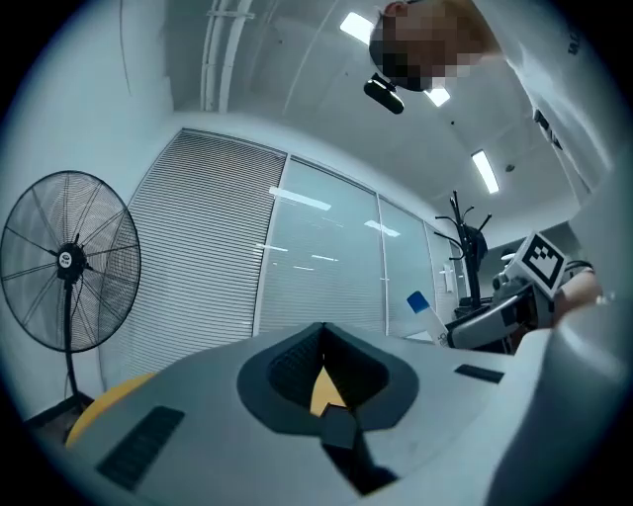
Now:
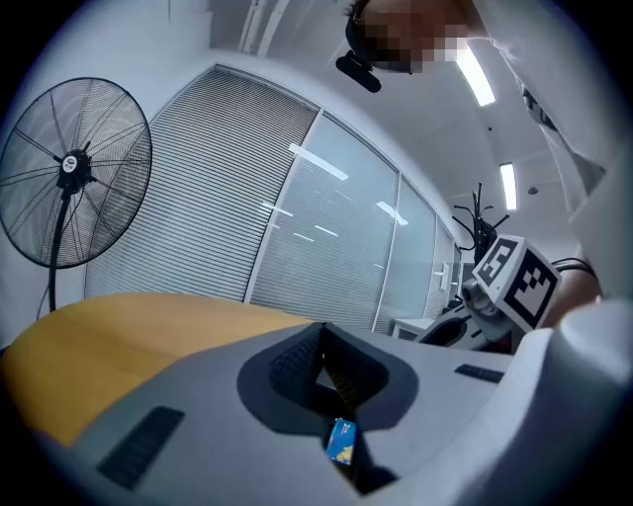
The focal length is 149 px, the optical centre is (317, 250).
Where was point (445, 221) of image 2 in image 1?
[434, 224]
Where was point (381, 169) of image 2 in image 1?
[358, 196]
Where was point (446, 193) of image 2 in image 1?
[428, 195]
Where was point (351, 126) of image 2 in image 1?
[320, 162]
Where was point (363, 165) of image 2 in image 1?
[339, 198]
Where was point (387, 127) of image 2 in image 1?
[355, 152]
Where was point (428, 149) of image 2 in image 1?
[400, 160]
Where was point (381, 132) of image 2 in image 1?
[350, 159]
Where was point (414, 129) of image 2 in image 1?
[382, 146]
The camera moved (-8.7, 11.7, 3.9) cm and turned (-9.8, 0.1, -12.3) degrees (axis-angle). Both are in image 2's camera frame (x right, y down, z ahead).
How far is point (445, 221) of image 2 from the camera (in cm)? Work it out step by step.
Same point in image 1: (434, 224)
Lens distortion: too large to triangulate
Depth: about 211.8 cm
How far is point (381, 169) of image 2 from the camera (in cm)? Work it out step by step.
Same point in image 1: (358, 196)
Lens distortion: too large to triangulate
Depth: about 134.0 cm
